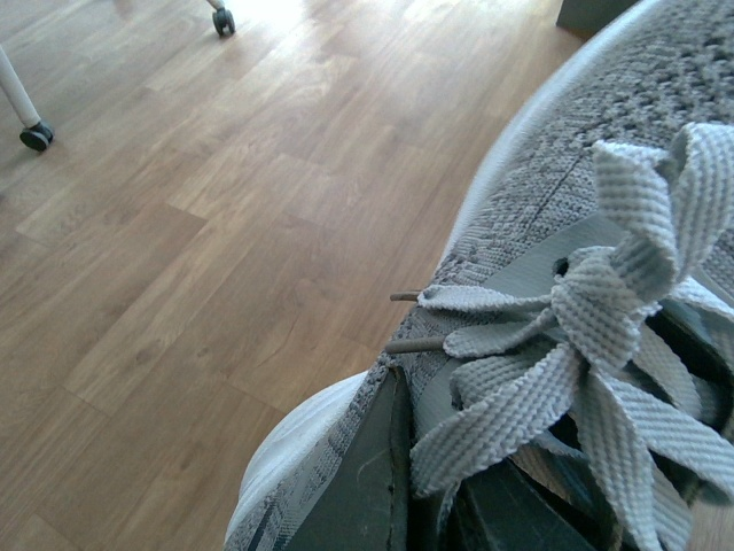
Query: What is the true 3D distance from the spot at pixel 333,445 to the spot at pixel 666,427?
(A) 325 millimetres
(B) 69 millimetres
(C) 150 millimetres
(D) 705 millimetres
Result: (B) 69 millimetres
Query: Now find how far the spot at pixel 406,80 is from the spot at pixel 655,289.
(A) 463 millimetres
(B) 1007 millimetres
Result: (B) 1007 millimetres
Query: Please report the distance between the lens and the spot at pixel 668,119.
(A) 178 millimetres
(B) 327 millimetres
(C) 97 millimetres
(D) 599 millimetres
Result: (C) 97 millimetres
Query: What is the distance between the camera and the spot at pixel 693,467?
(A) 119 millimetres
(B) 69 millimetres
Result: (B) 69 millimetres
Query: Does the spot at pixel 655,289 or the spot at pixel 333,445 sit farther from the camera?
(A) the spot at pixel 333,445
(B) the spot at pixel 655,289
Result: (A) the spot at pixel 333,445
